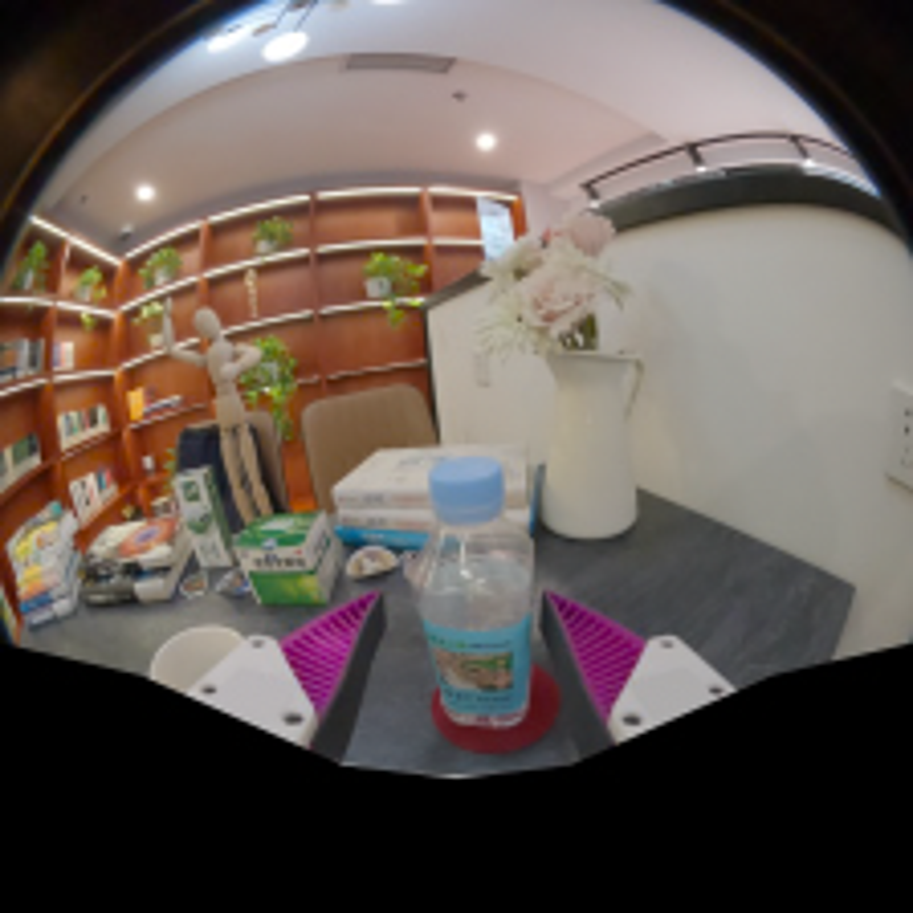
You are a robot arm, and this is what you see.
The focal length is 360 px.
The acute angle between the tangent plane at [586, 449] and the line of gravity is 9 degrees.
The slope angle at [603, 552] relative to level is 0 degrees.
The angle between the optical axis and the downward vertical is 72 degrees.
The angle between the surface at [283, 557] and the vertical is 0 degrees.
